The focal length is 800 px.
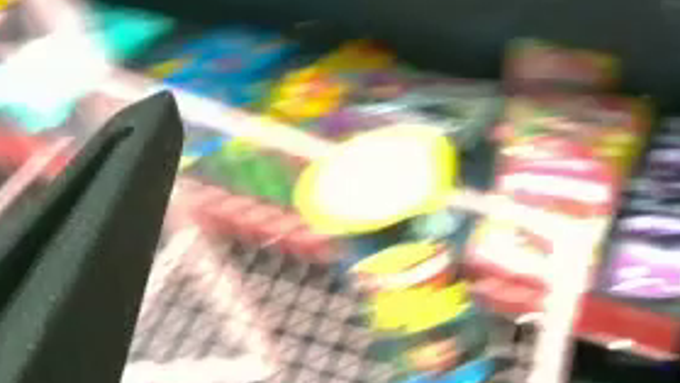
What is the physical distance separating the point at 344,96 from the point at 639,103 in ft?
1.06

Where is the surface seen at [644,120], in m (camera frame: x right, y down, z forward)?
(0.327, -0.075, 0.803)

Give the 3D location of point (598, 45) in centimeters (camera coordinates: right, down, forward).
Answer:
(28.5, -16.0, 82.7)

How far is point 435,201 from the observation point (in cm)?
37.7

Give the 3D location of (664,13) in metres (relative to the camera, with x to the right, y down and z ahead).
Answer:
(0.336, -0.183, 0.769)

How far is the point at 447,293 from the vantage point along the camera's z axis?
1.351ft

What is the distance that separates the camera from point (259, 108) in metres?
0.85

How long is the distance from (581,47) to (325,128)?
296 mm

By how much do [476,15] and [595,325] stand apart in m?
0.38

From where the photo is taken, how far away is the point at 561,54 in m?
0.85

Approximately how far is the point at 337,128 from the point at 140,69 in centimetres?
25.9

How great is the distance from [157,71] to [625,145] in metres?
0.52

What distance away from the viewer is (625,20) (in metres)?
0.79

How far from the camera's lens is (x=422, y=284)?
15.76 inches

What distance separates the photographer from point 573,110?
81.7 cm

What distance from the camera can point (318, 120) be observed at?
32.82 inches

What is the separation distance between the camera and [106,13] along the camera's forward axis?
1.00m
